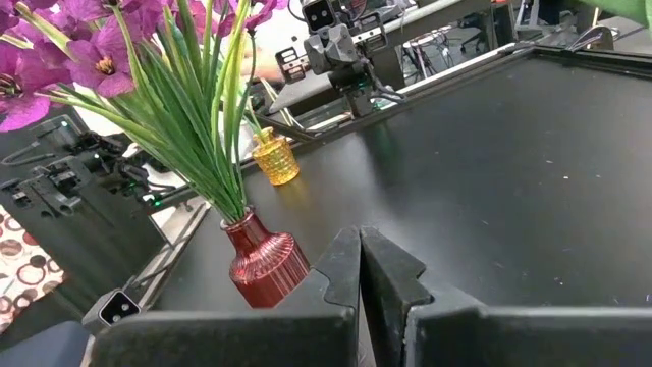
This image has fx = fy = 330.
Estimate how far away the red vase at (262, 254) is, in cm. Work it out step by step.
Physical size ≈ 4.5 cm
Edge pixels: (229, 274), (292, 237)
Size in pixels = √((292 − 229)² + (274 − 237)²) = 73 px
Distance = focal length × physical size ÷ size in pixels = 330 × 4.5 ÷ 73 = 20.3 cm
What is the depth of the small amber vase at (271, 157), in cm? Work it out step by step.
Physical size ≈ 6.7 cm
Edge pixels: (260, 165), (289, 146)
Size in pixels = √((289 − 260)² + (165 − 146)²) = 35 px
Distance = focal length × physical size ÷ size in pixels = 330 × 6.7 ÷ 35 = 63.2 cm
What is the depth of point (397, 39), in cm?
99.7
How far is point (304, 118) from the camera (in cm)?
112.6
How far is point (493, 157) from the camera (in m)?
0.420
